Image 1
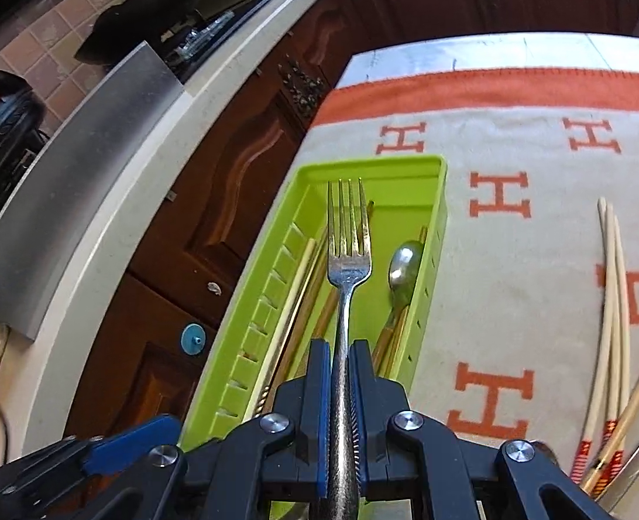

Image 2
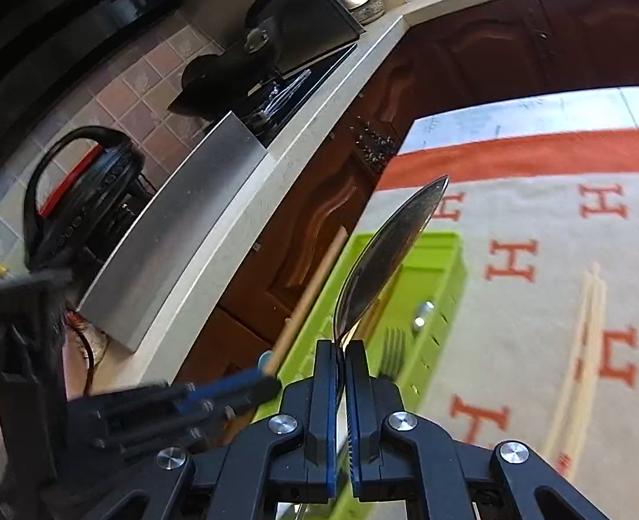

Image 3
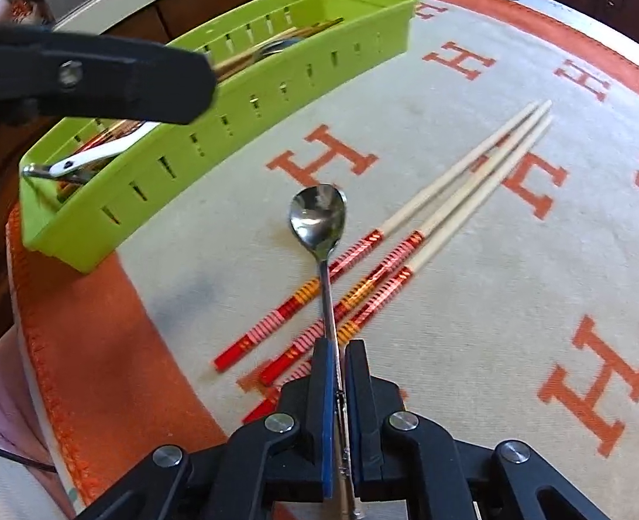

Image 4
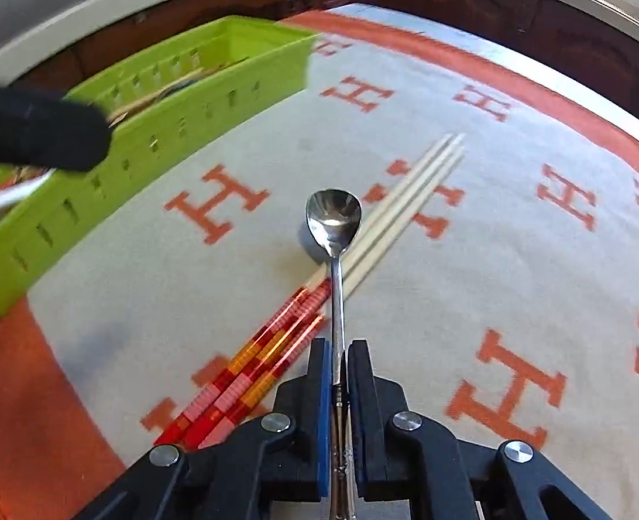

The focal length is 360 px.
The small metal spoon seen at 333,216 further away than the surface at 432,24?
no
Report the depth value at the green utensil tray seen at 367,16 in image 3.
19.0 centimeters
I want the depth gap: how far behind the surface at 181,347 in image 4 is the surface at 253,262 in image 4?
2.5 centimeters
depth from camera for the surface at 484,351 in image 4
13.8 centimeters
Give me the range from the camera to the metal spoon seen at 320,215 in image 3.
16.5 centimeters
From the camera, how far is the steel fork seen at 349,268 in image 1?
16.6 centimeters
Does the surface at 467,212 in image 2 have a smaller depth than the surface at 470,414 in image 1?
no
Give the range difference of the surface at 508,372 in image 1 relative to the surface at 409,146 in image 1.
-13.1 centimeters
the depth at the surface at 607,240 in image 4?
17.3 centimeters
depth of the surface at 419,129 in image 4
23.1 centimeters
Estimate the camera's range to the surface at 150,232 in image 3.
18.6 centimeters
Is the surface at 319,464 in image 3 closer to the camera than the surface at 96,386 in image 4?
yes
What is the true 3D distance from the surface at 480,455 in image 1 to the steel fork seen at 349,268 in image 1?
11.0 centimeters
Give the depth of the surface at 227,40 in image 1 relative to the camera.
47.8 centimeters
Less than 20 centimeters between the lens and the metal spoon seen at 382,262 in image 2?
yes
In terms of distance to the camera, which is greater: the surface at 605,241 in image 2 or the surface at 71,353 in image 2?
the surface at 71,353 in image 2
